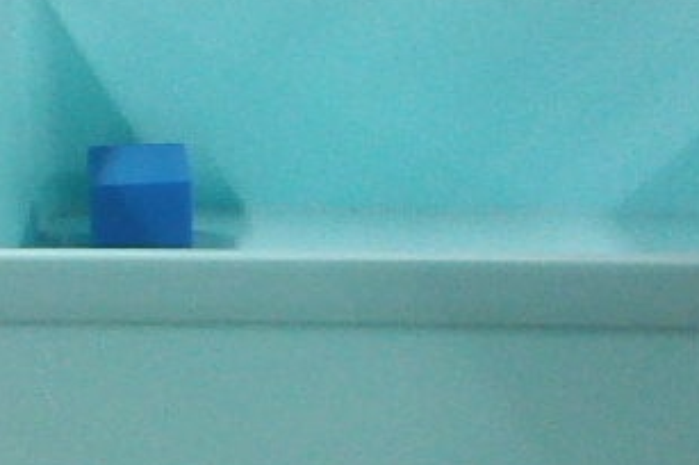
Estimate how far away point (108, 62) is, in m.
0.420
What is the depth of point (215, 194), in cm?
43.8
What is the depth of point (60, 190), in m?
0.434
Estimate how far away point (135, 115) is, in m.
0.428
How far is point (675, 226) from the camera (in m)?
0.424
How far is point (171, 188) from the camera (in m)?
0.379
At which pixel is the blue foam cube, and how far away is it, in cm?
(142, 194), 37.8 cm
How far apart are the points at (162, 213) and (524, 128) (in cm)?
14.2
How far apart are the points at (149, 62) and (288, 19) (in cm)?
5.4
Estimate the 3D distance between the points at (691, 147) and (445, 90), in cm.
9.7
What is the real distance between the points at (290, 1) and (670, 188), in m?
0.163
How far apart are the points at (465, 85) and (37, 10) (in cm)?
16.0
